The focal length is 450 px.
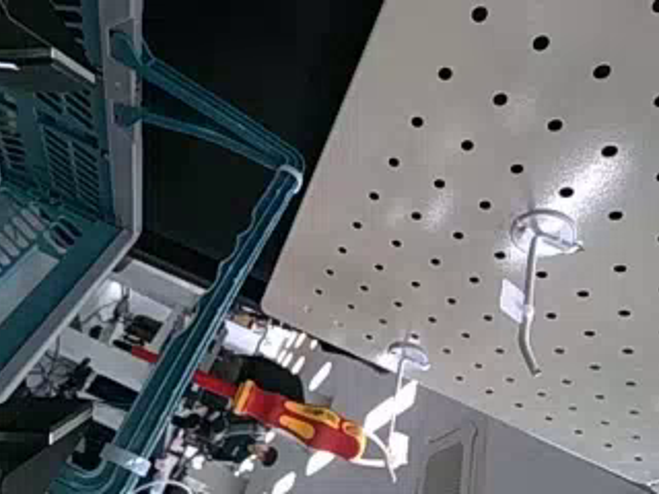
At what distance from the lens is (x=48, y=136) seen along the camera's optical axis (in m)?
0.306

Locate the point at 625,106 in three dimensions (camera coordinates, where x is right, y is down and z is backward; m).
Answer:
(0.131, -0.063, -0.203)

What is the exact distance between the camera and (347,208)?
293 mm

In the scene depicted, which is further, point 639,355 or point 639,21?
point 639,355

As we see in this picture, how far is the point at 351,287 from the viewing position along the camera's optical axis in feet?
1.146

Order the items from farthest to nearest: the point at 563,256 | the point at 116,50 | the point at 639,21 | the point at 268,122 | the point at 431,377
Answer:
the point at 431,377 → the point at 268,122 → the point at 563,256 → the point at 116,50 → the point at 639,21

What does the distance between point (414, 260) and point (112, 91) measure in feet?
0.721

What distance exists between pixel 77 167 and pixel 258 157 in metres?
0.158

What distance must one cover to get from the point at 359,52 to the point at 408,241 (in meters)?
0.122

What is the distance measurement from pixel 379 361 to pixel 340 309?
0.244 ft

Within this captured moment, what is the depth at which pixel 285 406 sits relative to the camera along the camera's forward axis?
0.323 m

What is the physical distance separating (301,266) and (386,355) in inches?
4.75

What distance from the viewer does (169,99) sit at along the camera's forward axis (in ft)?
0.941

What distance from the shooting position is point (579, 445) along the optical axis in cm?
41.7

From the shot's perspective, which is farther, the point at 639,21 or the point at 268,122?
the point at 268,122

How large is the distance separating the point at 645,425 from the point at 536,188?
0.830ft

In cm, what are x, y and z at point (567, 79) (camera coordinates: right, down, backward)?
(10.5, -7.4, -20.1)

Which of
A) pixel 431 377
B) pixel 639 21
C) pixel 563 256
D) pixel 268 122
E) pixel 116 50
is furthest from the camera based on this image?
pixel 431 377

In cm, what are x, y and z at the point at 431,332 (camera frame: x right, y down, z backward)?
(8.1, 6.8, -36.0)

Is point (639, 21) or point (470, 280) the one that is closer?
point (639, 21)

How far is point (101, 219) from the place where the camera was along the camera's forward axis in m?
0.355

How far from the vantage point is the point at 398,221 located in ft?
0.945

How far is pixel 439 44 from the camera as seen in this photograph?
0.206m
